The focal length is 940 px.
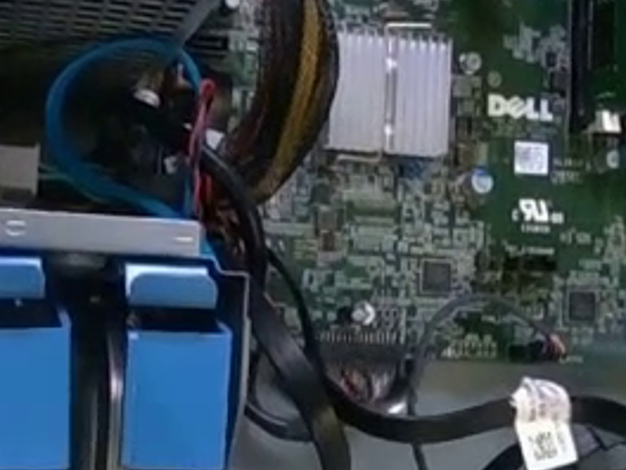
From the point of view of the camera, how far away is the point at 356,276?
1.097 feet

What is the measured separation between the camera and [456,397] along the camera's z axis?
0.357 m

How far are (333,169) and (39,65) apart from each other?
0.117 metres

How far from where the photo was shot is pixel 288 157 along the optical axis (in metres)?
0.257

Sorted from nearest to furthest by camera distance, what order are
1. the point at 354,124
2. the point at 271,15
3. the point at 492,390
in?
1. the point at 271,15
2. the point at 354,124
3. the point at 492,390

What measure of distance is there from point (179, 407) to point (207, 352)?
0.012m

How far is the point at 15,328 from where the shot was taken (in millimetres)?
167

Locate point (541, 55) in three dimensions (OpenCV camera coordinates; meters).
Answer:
(0.082, -0.065, 0.362)

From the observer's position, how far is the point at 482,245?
351 mm

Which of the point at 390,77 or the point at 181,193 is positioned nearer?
the point at 181,193

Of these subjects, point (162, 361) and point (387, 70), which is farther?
point (387, 70)

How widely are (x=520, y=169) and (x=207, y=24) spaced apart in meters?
0.126

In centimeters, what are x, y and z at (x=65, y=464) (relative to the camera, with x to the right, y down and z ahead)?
(-4.6, 4.3, 16.8)

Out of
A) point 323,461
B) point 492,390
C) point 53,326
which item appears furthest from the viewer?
point 492,390

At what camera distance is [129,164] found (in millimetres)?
244

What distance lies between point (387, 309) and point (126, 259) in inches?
6.86

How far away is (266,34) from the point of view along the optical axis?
25.0cm

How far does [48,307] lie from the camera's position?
17.2 cm

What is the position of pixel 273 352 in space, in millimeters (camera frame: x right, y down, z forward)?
(-9, 27, 218)

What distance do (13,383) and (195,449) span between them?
0.037 metres

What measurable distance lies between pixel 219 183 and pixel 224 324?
0.067 metres

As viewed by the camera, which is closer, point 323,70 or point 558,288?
point 323,70

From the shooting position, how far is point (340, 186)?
0.334m
